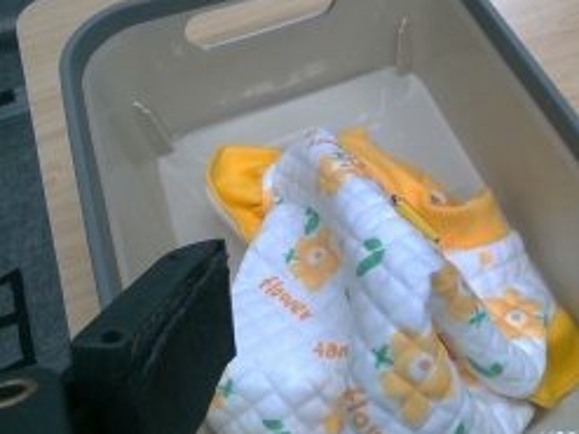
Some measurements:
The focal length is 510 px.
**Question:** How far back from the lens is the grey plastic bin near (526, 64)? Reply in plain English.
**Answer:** In camera coordinates, the grey plastic bin near (526, 64) has a depth of 21.1 cm.

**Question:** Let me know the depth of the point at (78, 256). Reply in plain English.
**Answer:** From the lens, the point at (78, 256) is about 30.3 cm away.

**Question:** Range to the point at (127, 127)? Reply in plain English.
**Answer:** Along the camera's viewing axis, the point at (127, 127) is 28.6 cm out.

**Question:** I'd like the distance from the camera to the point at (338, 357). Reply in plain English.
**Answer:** The point at (338, 357) has a depth from the camera of 19.6 cm.

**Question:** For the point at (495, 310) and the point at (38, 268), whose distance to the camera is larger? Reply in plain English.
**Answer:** In terms of distance to the camera, between the point at (495, 310) and the point at (38, 268) the larger belongs to the point at (38, 268).

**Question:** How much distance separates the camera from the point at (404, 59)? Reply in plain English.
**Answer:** The camera sees the point at (404, 59) at a depth of 31.8 cm.

